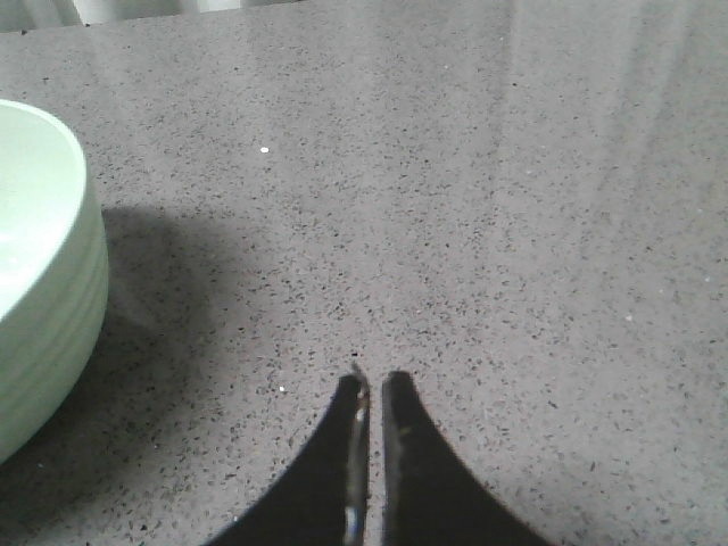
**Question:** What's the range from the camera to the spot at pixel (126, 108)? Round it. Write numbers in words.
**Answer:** Forty-four centimetres.

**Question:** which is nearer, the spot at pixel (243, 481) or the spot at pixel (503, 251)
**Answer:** The spot at pixel (243, 481).

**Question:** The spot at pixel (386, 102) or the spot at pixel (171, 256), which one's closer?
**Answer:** The spot at pixel (171, 256).

